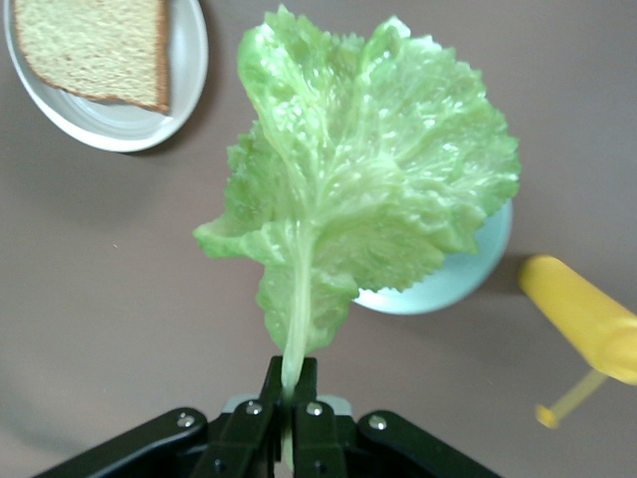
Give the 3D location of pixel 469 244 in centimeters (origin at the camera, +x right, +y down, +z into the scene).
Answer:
(5.4, 0.1, 14.1)

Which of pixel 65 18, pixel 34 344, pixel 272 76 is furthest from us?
pixel 34 344

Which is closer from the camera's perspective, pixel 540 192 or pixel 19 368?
pixel 540 192

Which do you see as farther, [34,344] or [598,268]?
[34,344]

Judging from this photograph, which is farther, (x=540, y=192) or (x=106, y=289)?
(x=106, y=289)

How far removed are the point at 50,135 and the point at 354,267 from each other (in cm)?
43.9

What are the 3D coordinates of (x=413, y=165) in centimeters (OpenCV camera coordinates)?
(3.2, -2.6, 13.4)

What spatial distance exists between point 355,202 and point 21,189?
48.6 centimetres

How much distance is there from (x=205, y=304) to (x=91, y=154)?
213 millimetres

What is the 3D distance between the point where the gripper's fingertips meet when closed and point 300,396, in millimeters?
37

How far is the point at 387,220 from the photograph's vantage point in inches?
5.33

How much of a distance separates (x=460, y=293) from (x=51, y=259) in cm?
48.6

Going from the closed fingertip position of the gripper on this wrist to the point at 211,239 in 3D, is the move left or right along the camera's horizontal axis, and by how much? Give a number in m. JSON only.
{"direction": "left", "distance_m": 0.035}

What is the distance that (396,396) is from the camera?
1.556ft

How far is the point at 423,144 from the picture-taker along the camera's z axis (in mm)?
132

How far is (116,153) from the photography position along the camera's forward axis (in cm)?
42.2

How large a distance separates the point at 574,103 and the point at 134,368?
0.590 m

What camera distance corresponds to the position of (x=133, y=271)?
1.529ft

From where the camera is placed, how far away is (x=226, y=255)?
159 mm

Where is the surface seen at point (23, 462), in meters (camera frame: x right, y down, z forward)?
(-0.460, 0.343, 0.592)

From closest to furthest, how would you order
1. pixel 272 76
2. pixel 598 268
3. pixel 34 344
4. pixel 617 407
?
pixel 272 76 < pixel 598 268 < pixel 617 407 < pixel 34 344

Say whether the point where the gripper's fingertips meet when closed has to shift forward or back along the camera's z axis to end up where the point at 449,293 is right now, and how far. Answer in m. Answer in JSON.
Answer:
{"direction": "forward", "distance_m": 0.234}

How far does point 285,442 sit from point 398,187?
0.314ft

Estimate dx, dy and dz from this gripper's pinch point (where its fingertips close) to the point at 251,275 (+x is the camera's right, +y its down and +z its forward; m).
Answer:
(-0.070, -0.019, 0.284)

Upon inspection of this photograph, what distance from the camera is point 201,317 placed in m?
0.474

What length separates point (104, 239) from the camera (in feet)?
1.501

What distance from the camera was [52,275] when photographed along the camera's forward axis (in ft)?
1.582
